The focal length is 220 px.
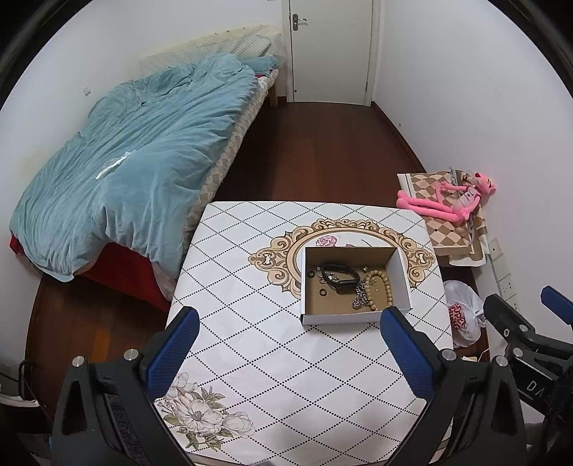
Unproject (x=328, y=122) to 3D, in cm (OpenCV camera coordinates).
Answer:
(35.8, -108.7, 173.0)

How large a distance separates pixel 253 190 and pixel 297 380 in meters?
1.076

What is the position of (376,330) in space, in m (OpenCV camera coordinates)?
(0.159, 0.155, 0.352)

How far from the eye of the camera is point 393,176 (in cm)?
128.0

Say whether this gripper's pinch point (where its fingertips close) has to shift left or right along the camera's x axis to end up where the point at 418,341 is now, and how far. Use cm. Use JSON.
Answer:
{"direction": "right", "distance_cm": 5.6}

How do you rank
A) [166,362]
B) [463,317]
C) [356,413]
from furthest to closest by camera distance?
[463,317]
[356,413]
[166,362]

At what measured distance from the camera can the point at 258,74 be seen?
4.238 feet

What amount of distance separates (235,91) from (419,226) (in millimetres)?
916

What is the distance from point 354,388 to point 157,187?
540 millimetres

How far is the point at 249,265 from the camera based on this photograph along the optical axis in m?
0.439

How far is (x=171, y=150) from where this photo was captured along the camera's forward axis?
1.512 feet

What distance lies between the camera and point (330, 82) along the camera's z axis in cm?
182.0

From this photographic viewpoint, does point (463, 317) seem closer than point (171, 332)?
No

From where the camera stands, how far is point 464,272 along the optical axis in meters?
0.798

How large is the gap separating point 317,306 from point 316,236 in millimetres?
157

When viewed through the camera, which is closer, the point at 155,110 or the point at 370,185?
the point at 155,110

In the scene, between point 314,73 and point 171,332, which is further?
point 314,73

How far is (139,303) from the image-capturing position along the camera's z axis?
82.5cm

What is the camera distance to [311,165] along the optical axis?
1348 mm

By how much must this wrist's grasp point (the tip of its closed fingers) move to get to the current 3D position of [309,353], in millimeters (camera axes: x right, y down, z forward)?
(36, 149, 207)

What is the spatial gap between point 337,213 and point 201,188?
0.374 metres

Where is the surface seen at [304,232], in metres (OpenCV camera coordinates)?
(0.035, -0.024, 0.480)

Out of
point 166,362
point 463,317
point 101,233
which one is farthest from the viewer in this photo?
point 463,317

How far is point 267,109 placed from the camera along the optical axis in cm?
195.5

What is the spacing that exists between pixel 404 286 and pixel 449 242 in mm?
588

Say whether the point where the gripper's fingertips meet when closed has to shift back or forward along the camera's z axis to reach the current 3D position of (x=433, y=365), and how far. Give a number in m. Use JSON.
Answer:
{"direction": "back", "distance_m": 0.070}

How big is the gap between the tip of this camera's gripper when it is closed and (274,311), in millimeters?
269
